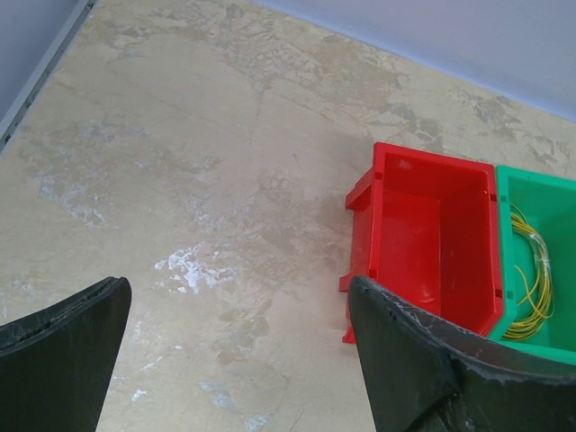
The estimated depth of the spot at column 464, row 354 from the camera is 3 in.
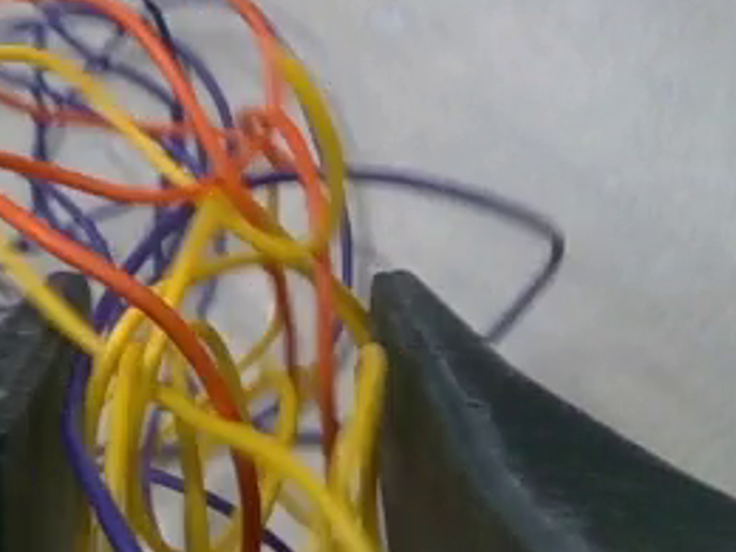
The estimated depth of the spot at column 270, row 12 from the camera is 10 in.
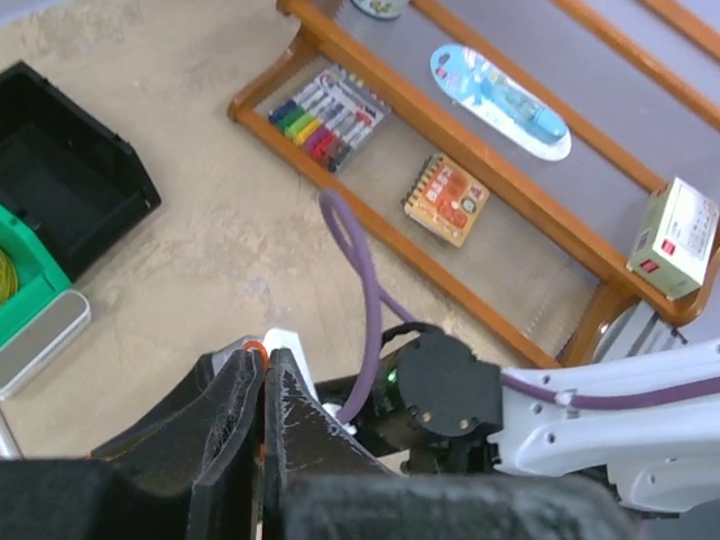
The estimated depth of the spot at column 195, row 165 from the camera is 24 in.
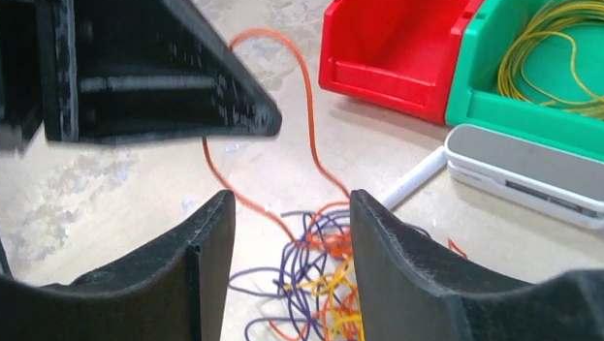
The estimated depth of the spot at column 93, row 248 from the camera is 16 in.
